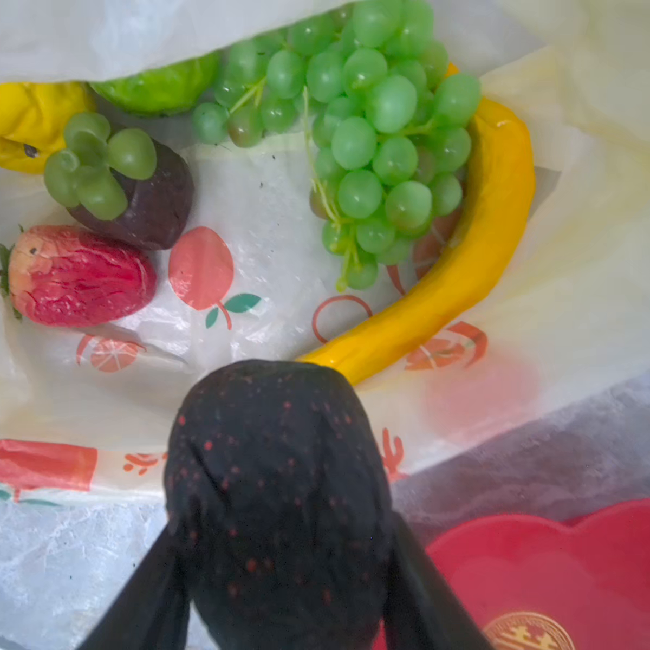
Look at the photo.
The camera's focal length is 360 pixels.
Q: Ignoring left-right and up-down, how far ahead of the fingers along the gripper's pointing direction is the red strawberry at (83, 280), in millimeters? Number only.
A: 107
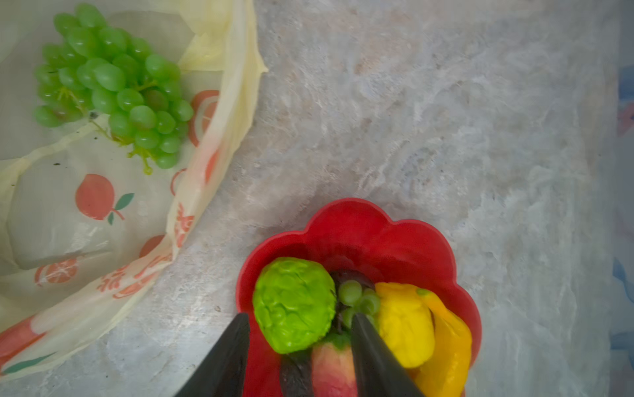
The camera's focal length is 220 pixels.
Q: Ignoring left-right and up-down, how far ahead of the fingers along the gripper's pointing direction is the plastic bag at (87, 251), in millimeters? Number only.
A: 109
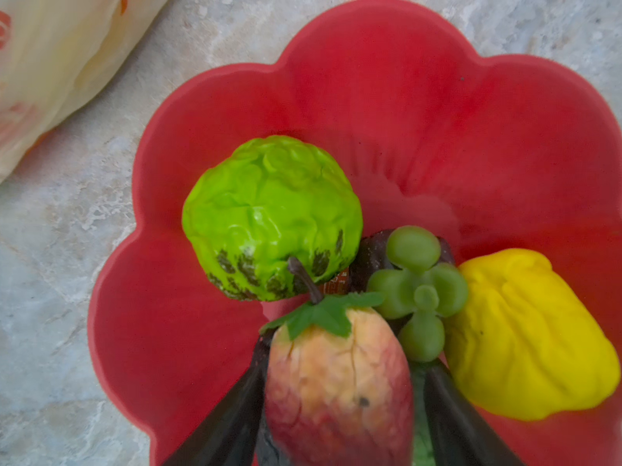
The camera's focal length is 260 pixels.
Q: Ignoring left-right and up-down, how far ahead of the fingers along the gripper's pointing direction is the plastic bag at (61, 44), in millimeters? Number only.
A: 76
